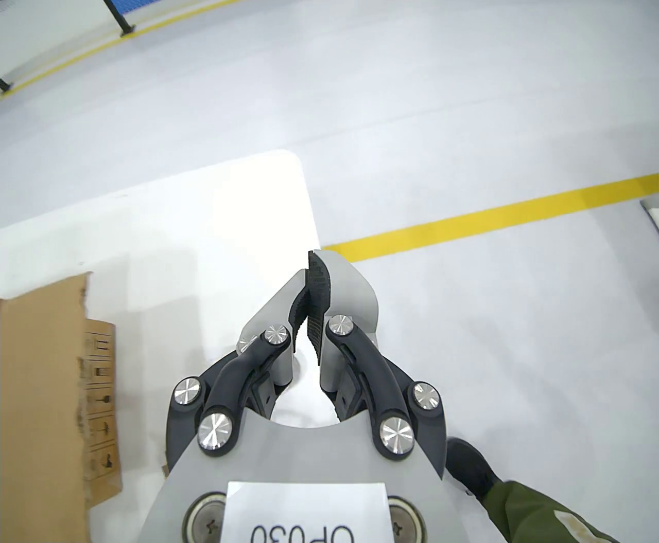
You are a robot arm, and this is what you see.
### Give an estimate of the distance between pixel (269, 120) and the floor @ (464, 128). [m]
1.002 meters.

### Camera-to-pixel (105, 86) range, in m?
1.686 meters.

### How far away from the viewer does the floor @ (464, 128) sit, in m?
1.112 meters.

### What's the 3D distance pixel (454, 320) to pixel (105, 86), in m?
2.653 meters.

